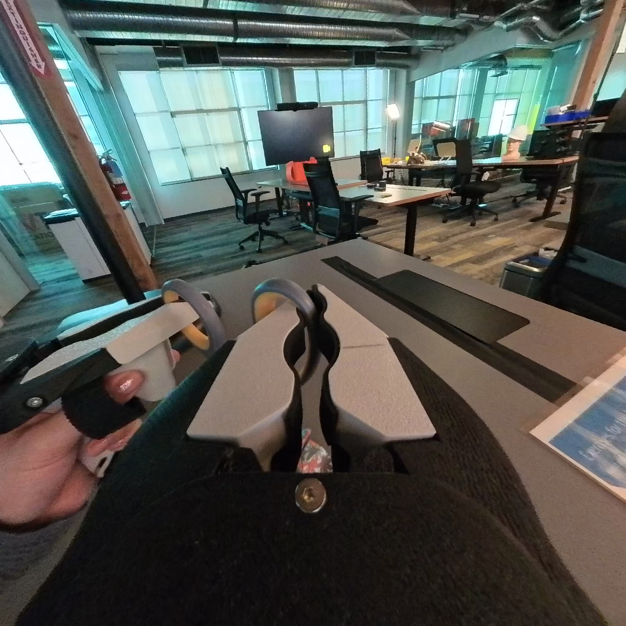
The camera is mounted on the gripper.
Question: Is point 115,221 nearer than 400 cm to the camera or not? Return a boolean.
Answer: True

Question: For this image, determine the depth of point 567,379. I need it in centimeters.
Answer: Roughly 29.1 cm.

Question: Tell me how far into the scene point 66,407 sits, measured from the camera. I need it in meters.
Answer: That's 0.145 m.

